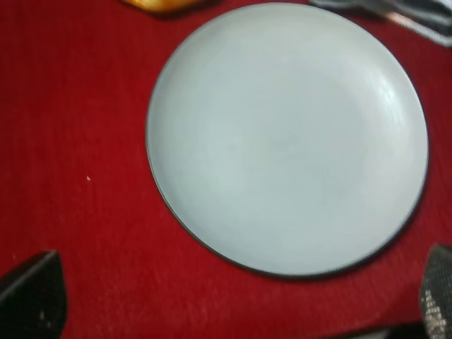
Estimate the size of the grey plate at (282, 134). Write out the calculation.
Physical size ~ 22.3 cm
Edges: (159, 75), (417, 204)
Size in pixels = sqrt((417 - 159)**2 + (204 - 75)**2) = 288 px
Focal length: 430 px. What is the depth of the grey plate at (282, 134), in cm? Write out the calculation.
Depth = focal length * physical size / size in pixels = 430 * 22.3 / 288 = 33.3 cm
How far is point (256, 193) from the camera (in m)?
0.34
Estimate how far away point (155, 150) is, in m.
0.33
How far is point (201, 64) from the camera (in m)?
0.35
